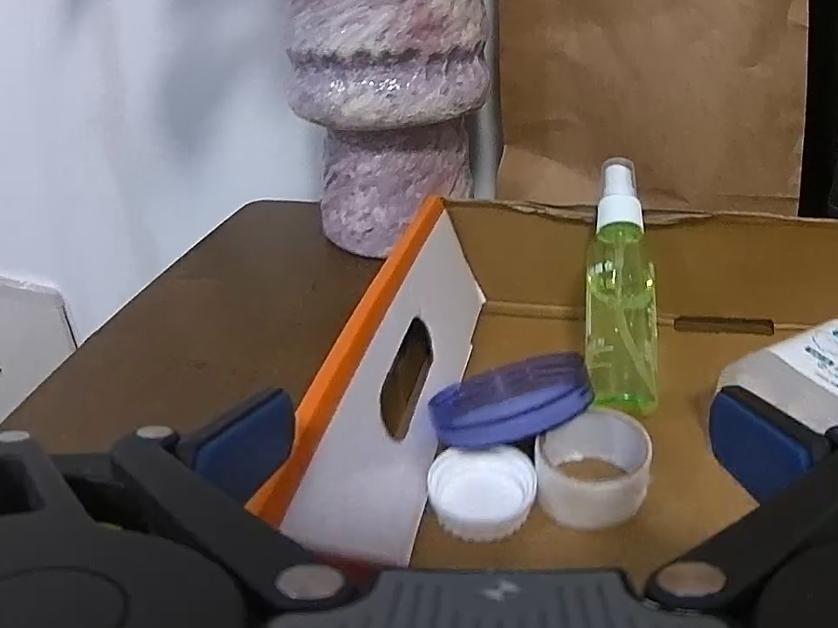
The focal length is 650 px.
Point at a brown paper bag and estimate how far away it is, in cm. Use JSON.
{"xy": [649, 35], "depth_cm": 38.7}
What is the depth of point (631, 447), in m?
0.244
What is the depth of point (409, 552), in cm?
21.6
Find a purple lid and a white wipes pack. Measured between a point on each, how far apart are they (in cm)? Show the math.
Purple lid: pixel (511, 399), depth ≈ 24.3 cm
White wipes pack: pixel (828, 379), depth ≈ 23.5 cm
Gap in the image plane ≈ 12.8 cm
Depth gap = 24.3 - 23.5 = 0.8 cm
Straight-line distance = √(gap in the image plane² + depth gap²) = √(12.8² + 0.8²) = 12.8 cm
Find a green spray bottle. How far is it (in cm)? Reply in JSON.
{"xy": [621, 314], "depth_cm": 28.1}
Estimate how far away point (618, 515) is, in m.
0.229
